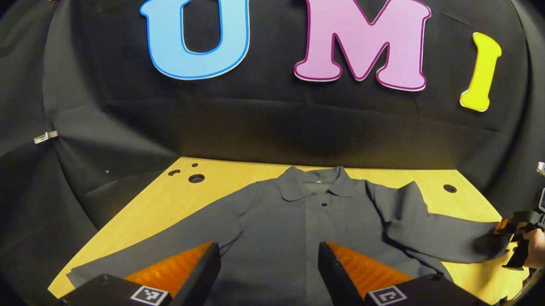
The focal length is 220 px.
closer: pixel column 224, row 148 or pixel column 265, row 233:
pixel column 265, row 233
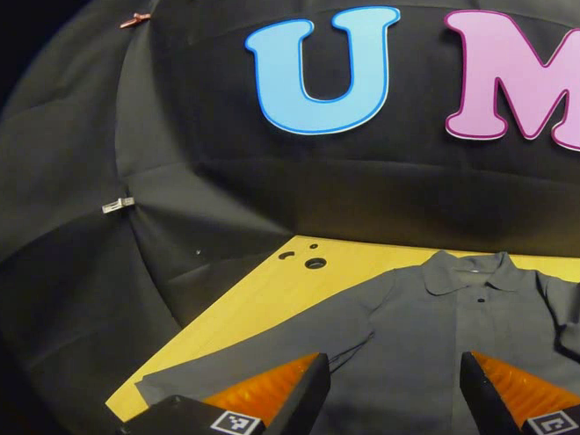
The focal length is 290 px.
closer: pixel column 262, row 79 or pixel column 431, row 169:
pixel column 431, row 169
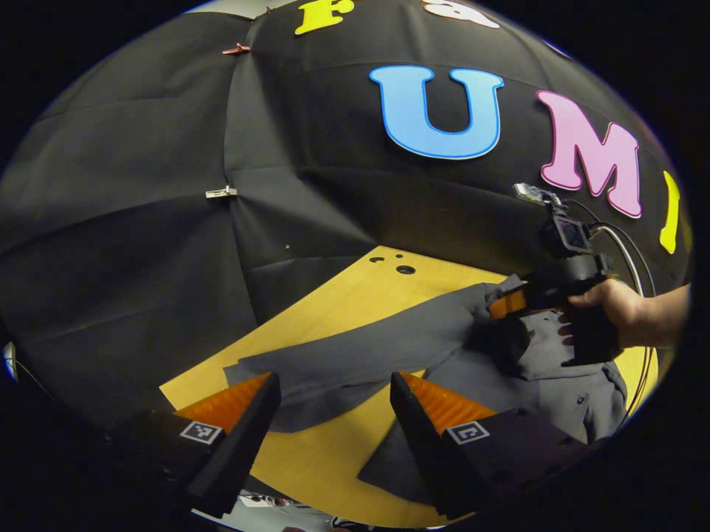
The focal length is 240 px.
closer: pixel column 351, row 304 or pixel column 469, row 244:
pixel column 351, row 304
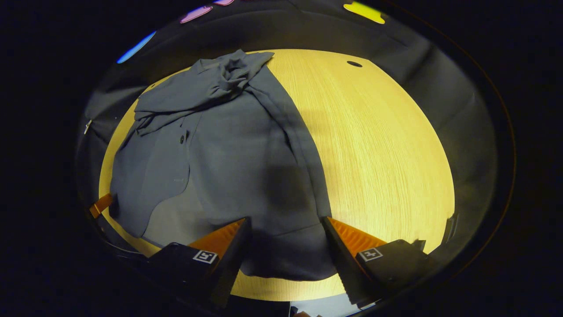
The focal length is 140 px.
closer: pixel column 198, row 151 or pixel column 395, row 112:
pixel column 198, row 151
